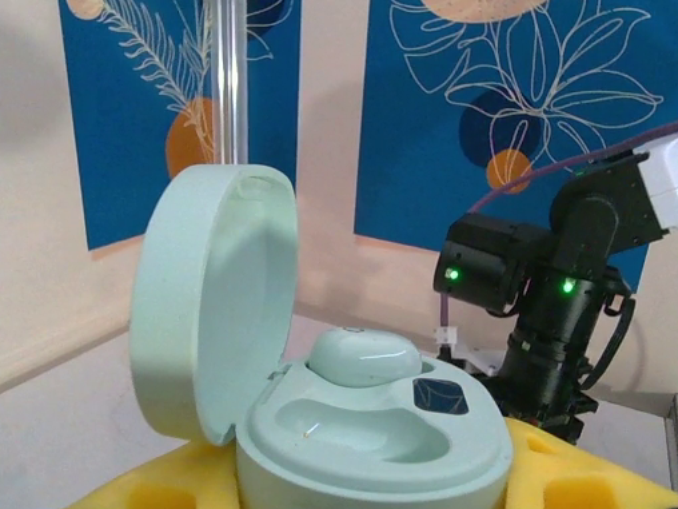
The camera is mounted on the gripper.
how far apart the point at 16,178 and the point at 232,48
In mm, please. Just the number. 387
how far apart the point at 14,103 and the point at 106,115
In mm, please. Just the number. 119
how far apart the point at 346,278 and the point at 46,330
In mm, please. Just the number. 435
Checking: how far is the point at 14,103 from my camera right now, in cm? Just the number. 59
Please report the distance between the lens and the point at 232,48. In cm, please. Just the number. 84
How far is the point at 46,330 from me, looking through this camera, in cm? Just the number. 68
